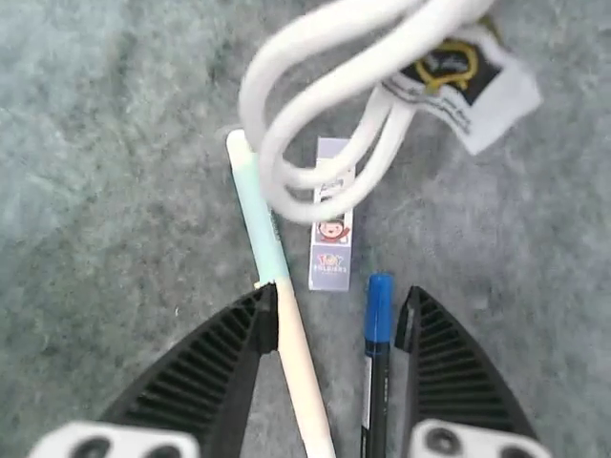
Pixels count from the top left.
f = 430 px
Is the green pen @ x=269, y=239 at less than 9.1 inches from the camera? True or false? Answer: True
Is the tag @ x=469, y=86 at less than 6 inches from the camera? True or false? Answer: True
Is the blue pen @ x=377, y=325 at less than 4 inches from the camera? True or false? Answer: False
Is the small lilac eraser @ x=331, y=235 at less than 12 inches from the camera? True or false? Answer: True
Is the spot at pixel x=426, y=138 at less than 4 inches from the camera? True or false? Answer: False
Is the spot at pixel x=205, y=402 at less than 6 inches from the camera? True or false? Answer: True
